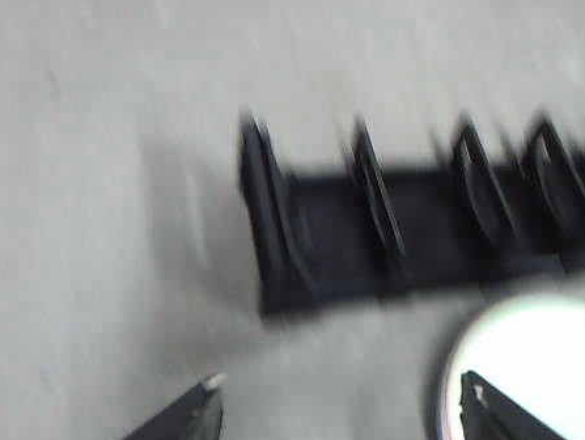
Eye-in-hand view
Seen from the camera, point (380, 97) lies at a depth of 55.6 cm.
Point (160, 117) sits 50.9 cm from the camera.
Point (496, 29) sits 63.3 cm from the camera.
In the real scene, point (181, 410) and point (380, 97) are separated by 48.6 cm, point to point.
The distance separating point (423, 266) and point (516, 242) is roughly 8.3 cm.
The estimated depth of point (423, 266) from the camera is 44.3 cm.
